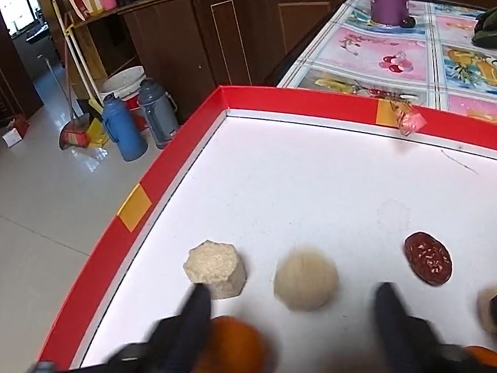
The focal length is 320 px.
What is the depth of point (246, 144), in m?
0.225
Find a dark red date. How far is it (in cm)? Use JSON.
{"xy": [428, 259], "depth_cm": 14.1}
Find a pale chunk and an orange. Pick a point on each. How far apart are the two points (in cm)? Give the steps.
Pale chunk: pixel (306, 285), depth ~ 13.1 cm
Orange: pixel (232, 353), depth ~ 10.7 cm
Difference across the image ~ 3.4 cm
Depth difference = 13.1 - 10.7 = 2.4 cm
Straight-line distance = sqrt(difference across the image**2 + depth difference**2) = sqrt(3.4**2 + 2.4**2) = 4.2 cm
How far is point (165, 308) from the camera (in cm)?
14.8
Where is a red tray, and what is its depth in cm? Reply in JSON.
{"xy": [294, 94], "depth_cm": 22.3}
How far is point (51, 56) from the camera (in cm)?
270.2
